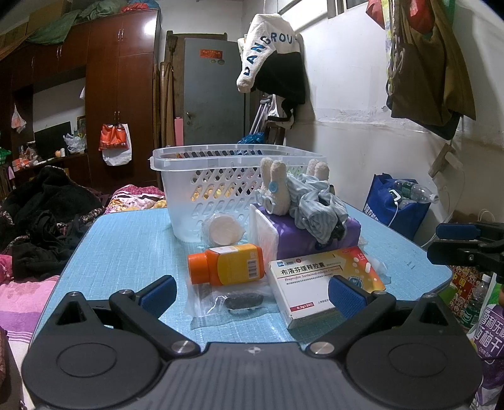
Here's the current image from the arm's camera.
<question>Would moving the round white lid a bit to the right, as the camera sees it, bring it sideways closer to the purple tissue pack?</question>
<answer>yes</answer>
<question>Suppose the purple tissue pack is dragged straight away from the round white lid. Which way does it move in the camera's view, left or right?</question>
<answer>right</answer>
